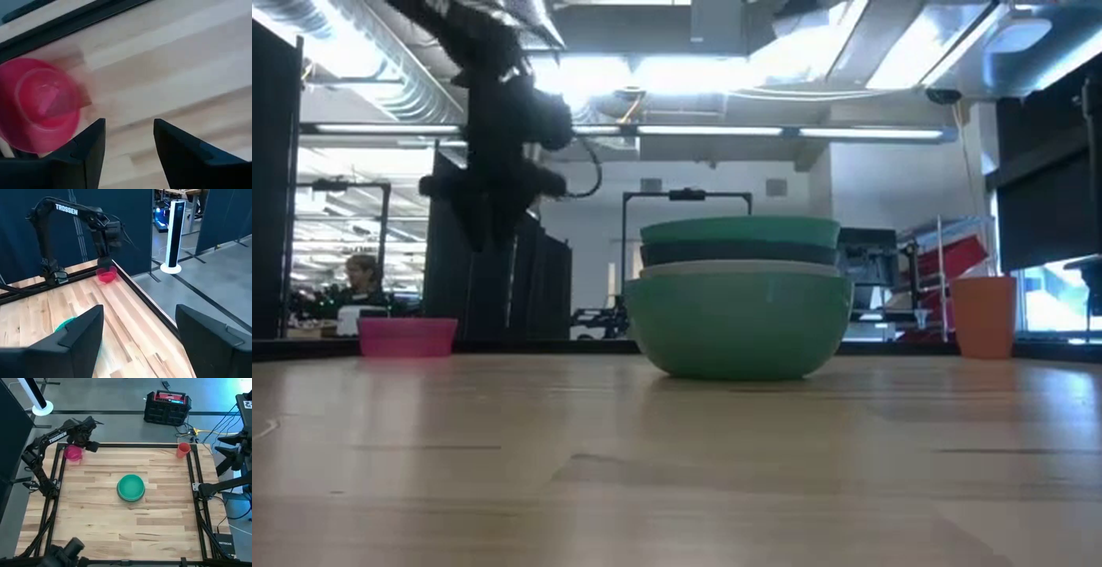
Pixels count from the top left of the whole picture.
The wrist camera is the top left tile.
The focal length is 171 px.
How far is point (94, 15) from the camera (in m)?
0.202
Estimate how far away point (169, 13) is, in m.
0.199
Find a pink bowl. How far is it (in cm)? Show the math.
Location: (33, 105)
Edges: (20, 150), (43, 61)
Size in the image = √((43 − 20)² + (150 − 61)²) = 92 px
Physical size ≈ 13.2 cm
Distance = focal length × physical size / size in the image = 171 × 13.2 / 92 = 24.5 cm
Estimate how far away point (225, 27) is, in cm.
19.8
